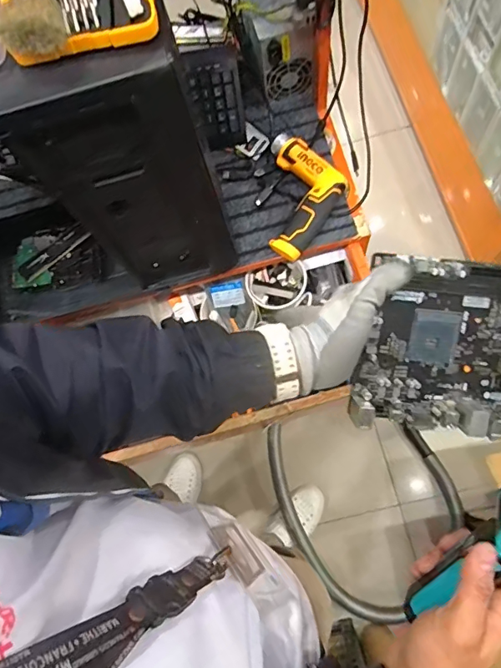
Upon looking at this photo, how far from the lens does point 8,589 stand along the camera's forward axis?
22.3cm

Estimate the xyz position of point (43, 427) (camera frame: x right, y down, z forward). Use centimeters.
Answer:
(-15.3, 6.9, 34.6)

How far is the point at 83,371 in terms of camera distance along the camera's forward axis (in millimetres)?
367

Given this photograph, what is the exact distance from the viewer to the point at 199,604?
0.32 metres

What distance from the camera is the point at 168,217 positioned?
59.9 cm

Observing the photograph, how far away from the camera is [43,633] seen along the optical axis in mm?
222

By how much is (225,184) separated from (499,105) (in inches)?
30.80

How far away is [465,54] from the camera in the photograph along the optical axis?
1245 mm

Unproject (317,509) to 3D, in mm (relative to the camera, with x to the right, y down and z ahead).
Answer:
(191, 499, 1331)

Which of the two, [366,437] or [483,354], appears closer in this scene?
[483,354]

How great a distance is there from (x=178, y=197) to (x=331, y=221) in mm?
314

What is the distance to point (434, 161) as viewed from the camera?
180.4cm

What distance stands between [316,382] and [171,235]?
311mm

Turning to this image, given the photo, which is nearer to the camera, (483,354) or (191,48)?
(483,354)

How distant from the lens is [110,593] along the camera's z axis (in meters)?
0.29

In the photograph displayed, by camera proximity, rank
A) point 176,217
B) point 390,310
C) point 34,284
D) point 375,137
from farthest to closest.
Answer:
point 375,137 → point 34,284 → point 176,217 → point 390,310

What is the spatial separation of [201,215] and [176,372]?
0.29 meters

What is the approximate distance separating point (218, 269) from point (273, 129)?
0.30 metres

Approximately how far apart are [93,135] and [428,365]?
400 millimetres

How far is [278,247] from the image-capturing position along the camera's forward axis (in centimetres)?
75.6

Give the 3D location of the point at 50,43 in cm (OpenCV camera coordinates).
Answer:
(-15.0, -21.7, 35.1)

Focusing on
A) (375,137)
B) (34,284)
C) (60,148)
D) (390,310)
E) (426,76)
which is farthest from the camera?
(375,137)

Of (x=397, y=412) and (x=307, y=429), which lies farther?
(x=307, y=429)
